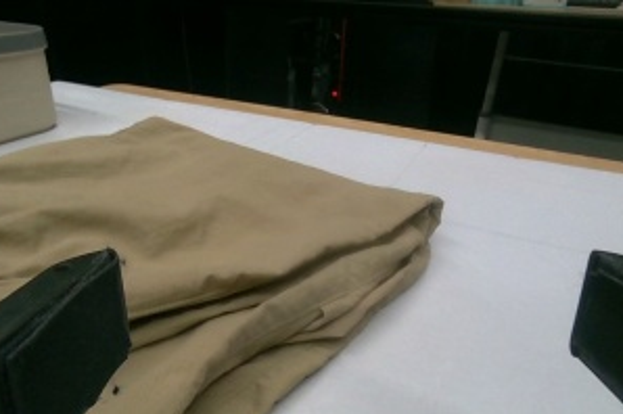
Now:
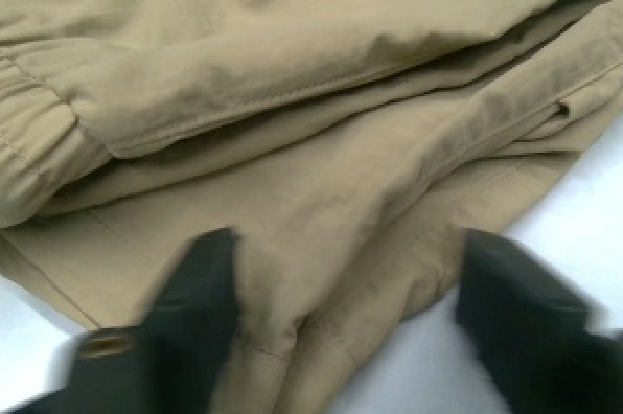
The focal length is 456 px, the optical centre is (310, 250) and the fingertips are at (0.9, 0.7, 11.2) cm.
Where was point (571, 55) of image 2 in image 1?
[321, 283]
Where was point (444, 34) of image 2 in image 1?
[249, 273]
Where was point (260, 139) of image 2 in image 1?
[139, 336]
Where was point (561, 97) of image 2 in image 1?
[320, 306]
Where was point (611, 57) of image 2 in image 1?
[351, 284]
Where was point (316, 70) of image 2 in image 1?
[171, 294]
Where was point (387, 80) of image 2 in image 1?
[223, 300]
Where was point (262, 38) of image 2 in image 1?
[141, 276]
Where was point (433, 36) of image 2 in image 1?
[243, 275]
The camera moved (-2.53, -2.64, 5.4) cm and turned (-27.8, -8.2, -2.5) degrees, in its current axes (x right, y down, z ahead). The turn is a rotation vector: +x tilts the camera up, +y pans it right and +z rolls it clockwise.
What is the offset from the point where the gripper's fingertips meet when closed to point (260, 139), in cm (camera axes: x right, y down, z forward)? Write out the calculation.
In image 1: (139, 336)
Lens distortion: small
Without the rotation = (139, 336) rotated by (27.8, 8.2, 2.5) degrees = (208, 104)
Parallax in x = 208 - 260 = -52 px
Pixels from centre = 208 - 310 = -102 px
Depth = (focal length × move right - pixels from centre × move ahead) / parallax = (456 × (-2.53) - (-102) × 5.4) / (-52) = (-1153.68 - (-550.8)) / (-52) = -602.88 / (-52) = 11.6 cm
Right of the camera = (x - centre x) × depth / focal length = (260 - 310) × 11.6 / 456 = -1.3 cm
Down from the camera = (y - centre y) × depth / focal length = (139 - 250) × 11.6 / 456 = -2.8 cm
From the fingertips = (right, down, depth) - fingertips = (-1.3, -2.8, 11.6) - (0.9, 0.7, 11.2) = (-2.2, -3.5, 0.4) cm
Would the fingertips close on that exact spot? no
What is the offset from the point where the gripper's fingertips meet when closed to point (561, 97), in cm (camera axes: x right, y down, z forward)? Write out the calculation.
In image 1: (320, 306)
Lens distortion: small
Without the rotation = (320, 306) rotated by (27.8, 8.2, 2.5) degrees = (392, 78)
Parallax in x = 392 - 561 = -169 px
Pixels from centre = 392 - 310 = 82 px
Depth = (focal length × move right - pixels from centre × move ahead) / parallax = (456 × (-2.53) - 82 × 5.4) / (-169) = (-1153.68 - 442.8) / (-169) = -1596.48 / (-169) = 9.4 cm
Right of the camera = (x - centre x) × depth / focal length = (561 - 310) × 9.4 / 456 = 5.2 cm
Down from the camera = (y - centre y) × depth / focal length = (97 - 250) × 9.4 / 456 = -3.2 cm
From the fingertips = (right, down, depth) - fingertips = (5.2, -3.2, 9.4) - (0.9, 0.7, 11.2) = (4.3, -3.9, -1.8) cm
Would the fingertips close on that exact spot? no
